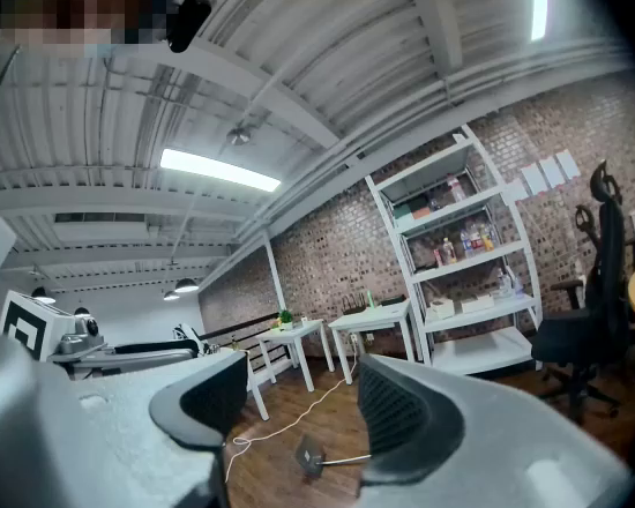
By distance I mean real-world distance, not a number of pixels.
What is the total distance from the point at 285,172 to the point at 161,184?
1.780m

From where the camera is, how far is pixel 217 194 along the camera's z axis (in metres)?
2.422

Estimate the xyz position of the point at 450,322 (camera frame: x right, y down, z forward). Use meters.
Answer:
(1.053, 0.517, 1.139)

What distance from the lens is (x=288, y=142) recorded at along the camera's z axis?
6.394 ft

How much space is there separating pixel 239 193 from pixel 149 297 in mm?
4846

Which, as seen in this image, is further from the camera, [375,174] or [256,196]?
[256,196]

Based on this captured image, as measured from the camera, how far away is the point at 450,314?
1193mm

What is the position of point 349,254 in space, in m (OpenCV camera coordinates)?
(0.426, 0.006, 2.331)

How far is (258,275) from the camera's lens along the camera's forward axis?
3.600 metres

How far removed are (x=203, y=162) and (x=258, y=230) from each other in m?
2.134

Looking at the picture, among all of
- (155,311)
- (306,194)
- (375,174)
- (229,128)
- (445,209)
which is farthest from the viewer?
(155,311)

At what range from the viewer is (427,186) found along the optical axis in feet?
5.410

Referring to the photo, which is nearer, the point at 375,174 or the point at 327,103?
the point at 327,103

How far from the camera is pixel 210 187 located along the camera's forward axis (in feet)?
7.294

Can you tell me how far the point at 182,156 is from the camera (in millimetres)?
1067

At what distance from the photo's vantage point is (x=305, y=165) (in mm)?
2418

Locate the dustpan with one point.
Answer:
(308, 461)

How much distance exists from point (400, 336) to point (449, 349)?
1.979 ft
